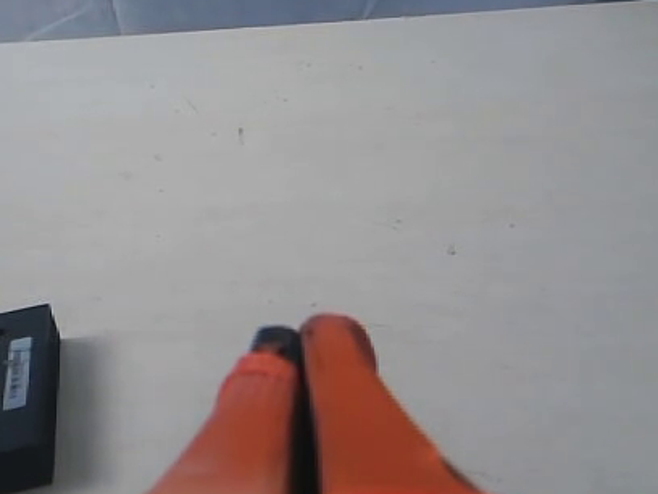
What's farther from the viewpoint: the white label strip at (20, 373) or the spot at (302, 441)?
white label strip at (20, 373)
